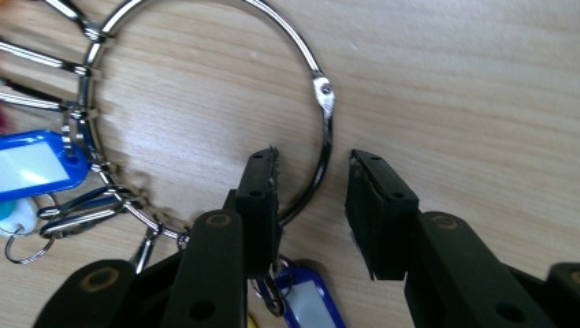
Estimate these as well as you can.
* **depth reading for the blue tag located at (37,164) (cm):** 10.2
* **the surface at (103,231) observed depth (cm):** 11.8
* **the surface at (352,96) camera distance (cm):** 10.2
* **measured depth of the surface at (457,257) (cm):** 5.8
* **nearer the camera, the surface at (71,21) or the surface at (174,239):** surface at (71,21)
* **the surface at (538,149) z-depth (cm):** 10.5
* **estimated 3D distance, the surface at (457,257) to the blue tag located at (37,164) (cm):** 12.9
